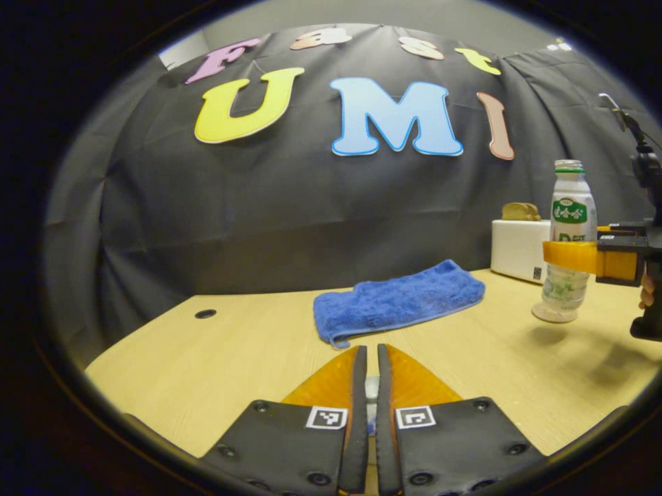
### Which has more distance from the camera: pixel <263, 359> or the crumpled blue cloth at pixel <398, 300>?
the crumpled blue cloth at pixel <398, 300>

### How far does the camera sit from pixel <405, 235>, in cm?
~53.4 cm

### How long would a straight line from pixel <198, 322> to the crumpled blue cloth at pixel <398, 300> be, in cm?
~44.3 cm

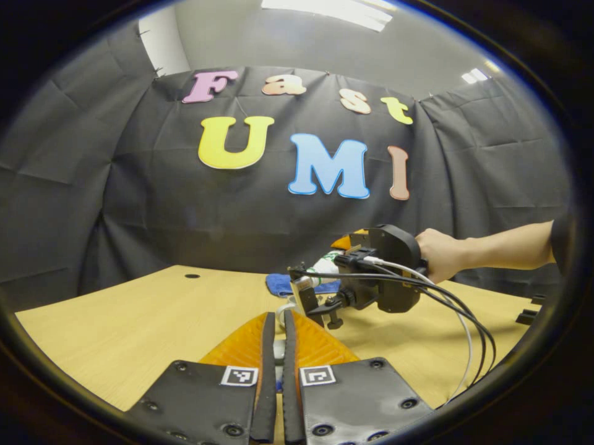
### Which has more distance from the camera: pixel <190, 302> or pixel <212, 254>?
pixel <212, 254>

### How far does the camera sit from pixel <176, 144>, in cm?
~71.5 cm

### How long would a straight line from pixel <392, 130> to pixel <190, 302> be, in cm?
~129.2 cm

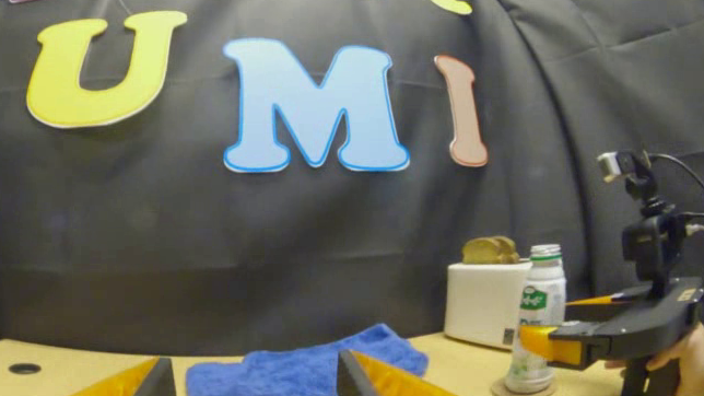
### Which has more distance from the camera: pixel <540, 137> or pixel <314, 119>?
pixel <540, 137>

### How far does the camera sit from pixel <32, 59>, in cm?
~44.4 cm

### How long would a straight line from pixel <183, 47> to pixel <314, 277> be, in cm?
~57.2 cm

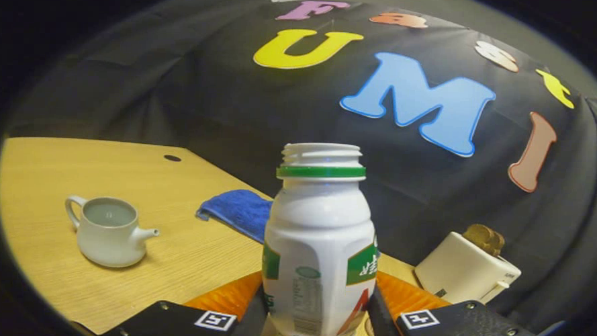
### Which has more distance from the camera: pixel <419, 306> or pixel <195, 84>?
pixel <195, 84>

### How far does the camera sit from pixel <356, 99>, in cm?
~45.6 cm

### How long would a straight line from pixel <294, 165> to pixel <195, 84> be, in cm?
~58.1 cm

